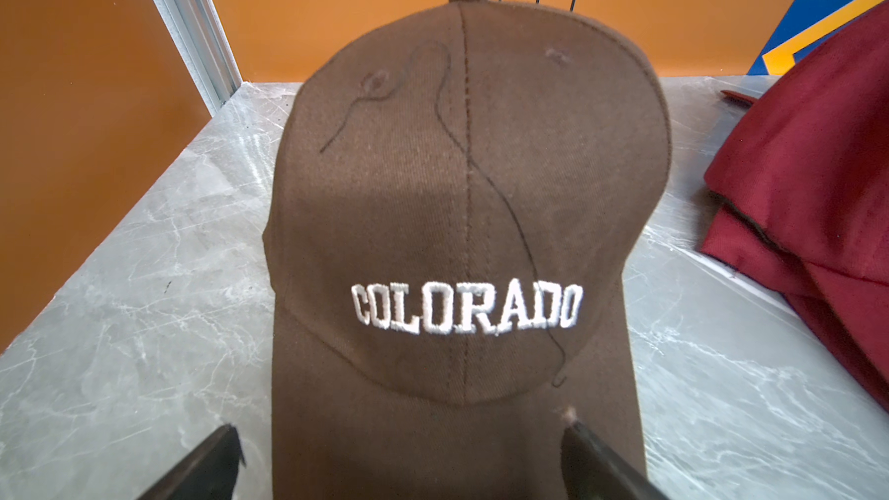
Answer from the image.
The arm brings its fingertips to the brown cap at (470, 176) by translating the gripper 0.7 inches to the right, 2.6 inches up and 0.9 inches forward.
